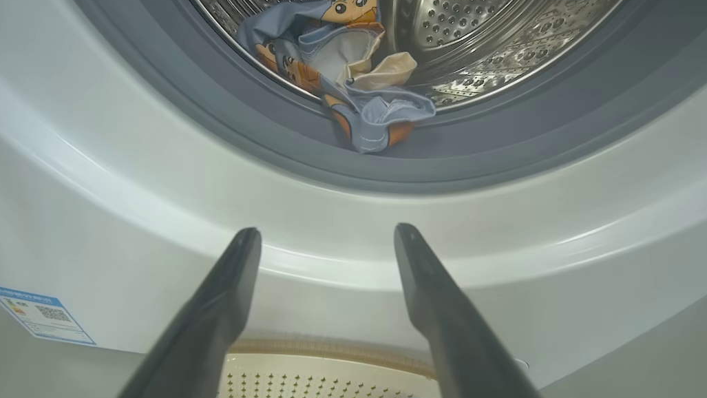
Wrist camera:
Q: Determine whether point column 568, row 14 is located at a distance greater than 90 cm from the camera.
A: No
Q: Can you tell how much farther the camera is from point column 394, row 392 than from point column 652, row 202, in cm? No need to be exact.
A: Approx. 13 cm
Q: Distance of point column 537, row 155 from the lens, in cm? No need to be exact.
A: Approx. 19 cm
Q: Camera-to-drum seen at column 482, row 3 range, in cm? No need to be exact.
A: Approx. 42 cm
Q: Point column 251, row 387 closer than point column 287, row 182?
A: No
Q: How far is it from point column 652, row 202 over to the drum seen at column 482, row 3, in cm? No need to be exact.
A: Approx. 33 cm
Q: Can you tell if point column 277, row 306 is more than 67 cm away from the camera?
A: No
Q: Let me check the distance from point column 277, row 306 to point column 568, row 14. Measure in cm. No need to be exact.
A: Approx. 44 cm
